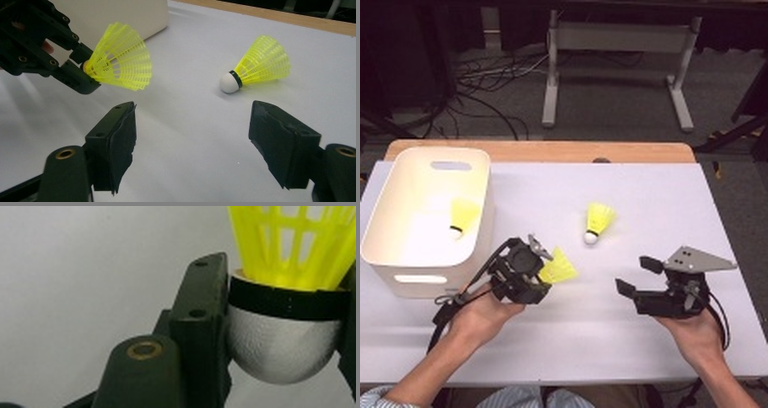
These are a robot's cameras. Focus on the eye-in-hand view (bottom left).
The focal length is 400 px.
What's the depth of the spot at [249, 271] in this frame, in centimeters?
I'd say 9.4 centimeters.

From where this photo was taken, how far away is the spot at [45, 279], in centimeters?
It's 17.8 centimeters away.

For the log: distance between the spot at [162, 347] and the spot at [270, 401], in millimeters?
Best guess: 88 millimeters.

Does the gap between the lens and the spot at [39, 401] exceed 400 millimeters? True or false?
false

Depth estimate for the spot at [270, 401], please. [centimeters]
Around 15.3 centimeters.

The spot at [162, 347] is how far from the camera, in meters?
Looks like 0.080 meters.

